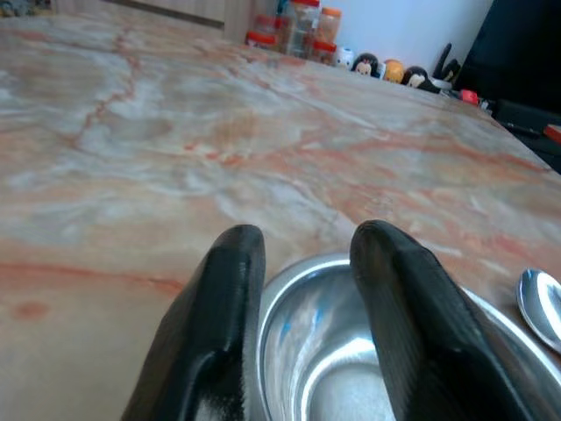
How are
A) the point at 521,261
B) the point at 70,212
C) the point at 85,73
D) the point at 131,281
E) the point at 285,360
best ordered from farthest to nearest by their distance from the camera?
the point at 85,73 > the point at 521,261 > the point at 70,212 > the point at 131,281 > the point at 285,360

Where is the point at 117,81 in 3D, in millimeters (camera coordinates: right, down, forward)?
(-199, -154, 421)

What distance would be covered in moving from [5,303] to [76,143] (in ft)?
0.54

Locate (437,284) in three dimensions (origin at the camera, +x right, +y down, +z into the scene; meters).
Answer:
(0.029, 0.014, 0.067)

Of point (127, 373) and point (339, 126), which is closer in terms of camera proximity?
point (127, 373)

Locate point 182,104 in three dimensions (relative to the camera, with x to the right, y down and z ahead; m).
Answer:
(-0.114, -0.118, 0.398)

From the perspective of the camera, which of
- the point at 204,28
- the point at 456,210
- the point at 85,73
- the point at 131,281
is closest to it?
the point at 131,281

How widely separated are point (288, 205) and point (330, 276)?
118 mm

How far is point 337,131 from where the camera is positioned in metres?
0.43

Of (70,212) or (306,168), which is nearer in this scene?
(70,212)

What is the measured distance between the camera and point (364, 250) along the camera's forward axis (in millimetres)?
94

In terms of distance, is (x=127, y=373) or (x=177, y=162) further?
(x=177, y=162)

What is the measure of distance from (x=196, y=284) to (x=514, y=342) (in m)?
0.15

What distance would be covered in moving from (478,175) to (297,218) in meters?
0.27

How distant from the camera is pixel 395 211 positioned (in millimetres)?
294

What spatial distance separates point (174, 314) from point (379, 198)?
0.26 meters

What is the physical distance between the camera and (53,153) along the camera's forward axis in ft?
0.86

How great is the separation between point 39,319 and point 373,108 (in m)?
0.52

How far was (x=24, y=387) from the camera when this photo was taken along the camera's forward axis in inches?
5.09

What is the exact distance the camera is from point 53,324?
0.15 m

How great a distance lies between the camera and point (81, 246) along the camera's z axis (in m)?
0.19

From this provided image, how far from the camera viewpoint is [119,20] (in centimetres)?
73.1

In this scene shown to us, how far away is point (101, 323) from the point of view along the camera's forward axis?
0.16 m
